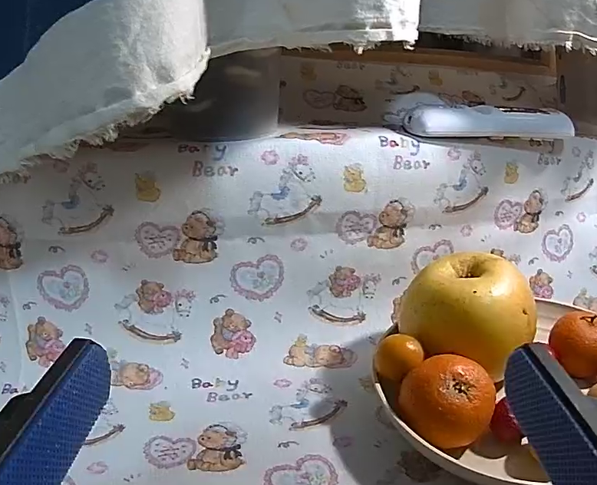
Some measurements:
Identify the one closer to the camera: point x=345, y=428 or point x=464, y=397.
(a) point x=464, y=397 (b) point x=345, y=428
(a) point x=464, y=397
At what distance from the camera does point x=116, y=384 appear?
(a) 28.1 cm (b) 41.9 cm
(a) 28.1 cm
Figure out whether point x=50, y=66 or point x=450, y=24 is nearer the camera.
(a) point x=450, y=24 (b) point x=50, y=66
(b) point x=50, y=66
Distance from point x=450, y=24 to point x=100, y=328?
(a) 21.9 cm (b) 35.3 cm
(b) 35.3 cm
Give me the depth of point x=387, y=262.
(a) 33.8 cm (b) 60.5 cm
(a) 33.8 cm
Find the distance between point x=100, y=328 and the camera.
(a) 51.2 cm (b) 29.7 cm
(b) 29.7 cm
